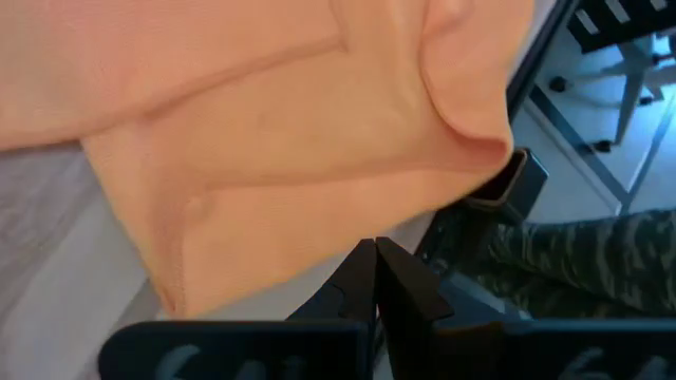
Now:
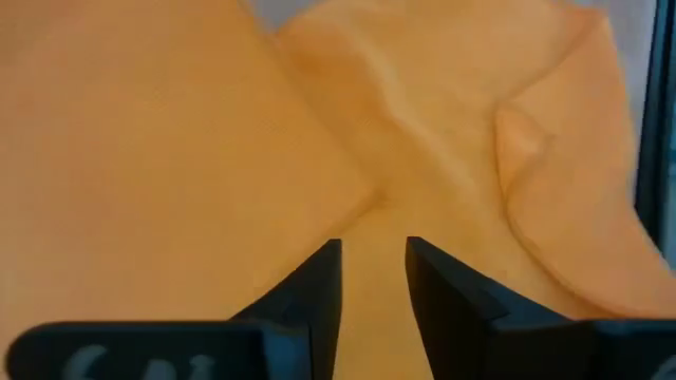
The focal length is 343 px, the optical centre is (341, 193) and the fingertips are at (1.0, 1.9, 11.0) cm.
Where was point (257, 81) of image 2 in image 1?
out of view
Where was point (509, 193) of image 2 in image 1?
[427, 38]
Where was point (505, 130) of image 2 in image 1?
out of view
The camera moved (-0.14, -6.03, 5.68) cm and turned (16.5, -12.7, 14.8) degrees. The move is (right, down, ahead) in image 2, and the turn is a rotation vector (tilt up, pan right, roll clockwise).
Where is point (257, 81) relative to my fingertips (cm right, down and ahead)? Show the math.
Match in image 1: out of view, so can't triangulate
Depth by eye: about 19.4 cm
Right of the camera = (x - centre x) * depth / focal length = (257 - 341) * 19.4 / 343 = -4.8 cm
Down from the camera = (y - centre y) * depth / focal length = (81 - 193) * 19.4 / 343 = -6.3 cm
From the fingertips = (right, down, depth) - fingertips = (-4.8, -6.3, 19.4) - (1.0, 1.9, 11.0) = (-5.8, -8.2, 8.4) cm
Is that point where the fingertips would close? no
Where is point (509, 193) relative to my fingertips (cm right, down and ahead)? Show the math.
Match in image 1: (427, 38)
Lens distortion: small
With the camera's turn undone = (427, 38) rotated by (-16.5, 12.7, -14.8) degrees = (471, 113)
Disparity in y = 113 - 193 = -80 px
Pixels from centre = 113 - 193 = -80 px
Depth = (focal length * move down - pixels from centre * move ahead) / disparity = (343 * (-6.03) - (-80) * 5.68) / (-80) = (-2068.29 - (-454.4)) / (-80) = -1613.89 / (-80) = 20.2 cm
Right of the camera = (x - centre x) * depth / focal length = (509 - 341) * 20.2 / 343 = 9.9 cm
Down from the camera = (y - centre y) * depth / focal length = (193 - 193) * 20.2 / 343 = 0.0 cm
From the fingertips = (right, down, depth) - fingertips = (9.9, 0.0, 20.2) - (1.0, 1.9, 11.0) = (8.9, -1.9, 9.2) cm
Is that point where the fingertips would close? no
